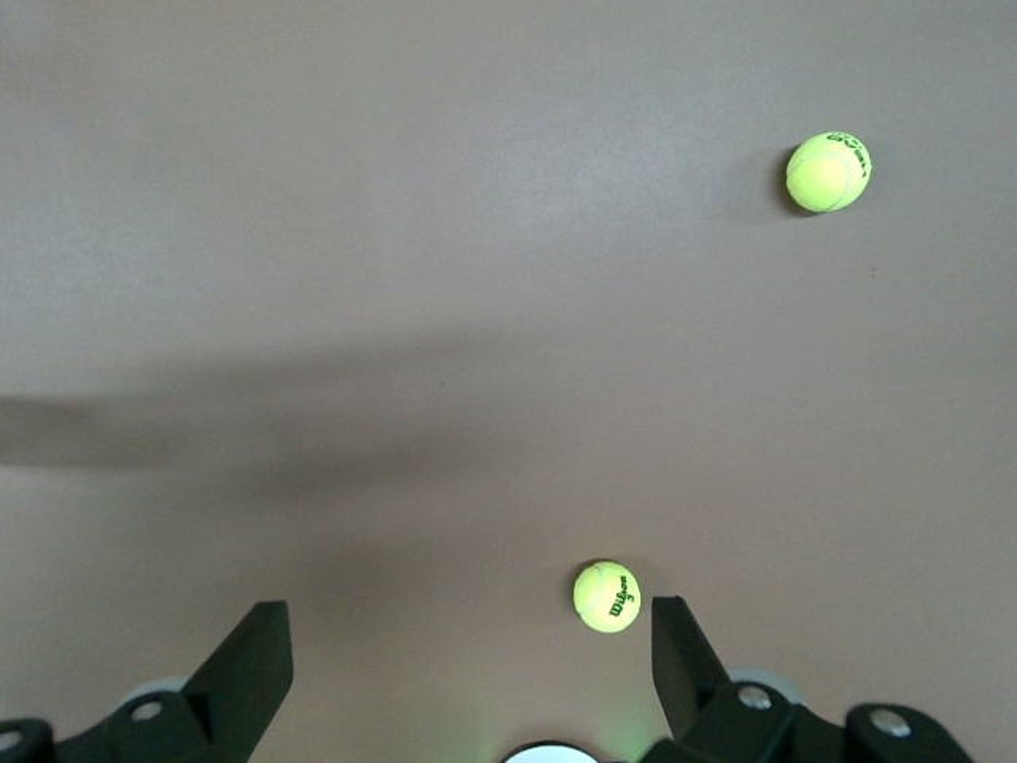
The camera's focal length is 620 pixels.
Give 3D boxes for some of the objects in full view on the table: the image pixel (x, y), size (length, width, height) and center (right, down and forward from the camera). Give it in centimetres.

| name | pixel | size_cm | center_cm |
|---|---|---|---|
| yellow tennis ball | [830, 170] | [6.2, 5.8, 5.9] | [27.6, -18.5, 54.2] |

